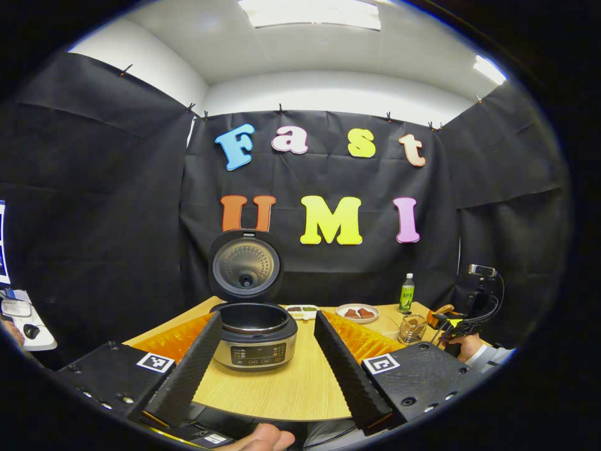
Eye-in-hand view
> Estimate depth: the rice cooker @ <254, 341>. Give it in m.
0.346 m
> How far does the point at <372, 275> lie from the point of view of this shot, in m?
1.013 m
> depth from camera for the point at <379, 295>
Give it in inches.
39.4 in
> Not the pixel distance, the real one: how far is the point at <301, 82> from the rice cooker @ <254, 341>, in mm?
2151 mm
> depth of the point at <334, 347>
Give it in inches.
4.0 in
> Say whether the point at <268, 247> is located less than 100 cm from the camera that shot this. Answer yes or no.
yes
